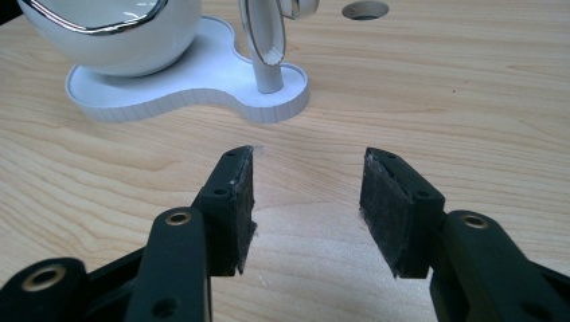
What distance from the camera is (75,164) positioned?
21.9cm

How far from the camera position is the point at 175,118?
0.238 meters

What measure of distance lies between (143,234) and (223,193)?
0.389ft

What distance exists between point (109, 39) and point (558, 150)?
29.8 cm

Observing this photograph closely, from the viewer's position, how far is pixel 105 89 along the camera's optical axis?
0.854 feet

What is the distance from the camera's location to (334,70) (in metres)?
0.250

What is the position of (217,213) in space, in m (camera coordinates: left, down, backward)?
(0.017, 0.014, -0.075)

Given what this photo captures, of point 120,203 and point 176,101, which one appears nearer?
point 120,203

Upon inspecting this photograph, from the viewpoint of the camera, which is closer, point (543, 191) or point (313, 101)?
point (543, 191)

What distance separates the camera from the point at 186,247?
61 mm

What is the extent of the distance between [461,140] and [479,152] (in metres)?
0.012

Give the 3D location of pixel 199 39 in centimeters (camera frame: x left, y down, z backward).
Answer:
(8.6, -12.4, -29.6)

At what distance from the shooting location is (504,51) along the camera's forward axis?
0.234 meters

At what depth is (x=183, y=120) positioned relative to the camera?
0.769 ft

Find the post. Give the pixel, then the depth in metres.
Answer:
[265, 46], 0.167 metres

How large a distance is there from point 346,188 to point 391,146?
0.044 meters

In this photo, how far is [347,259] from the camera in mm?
144

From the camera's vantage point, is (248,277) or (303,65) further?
(303,65)
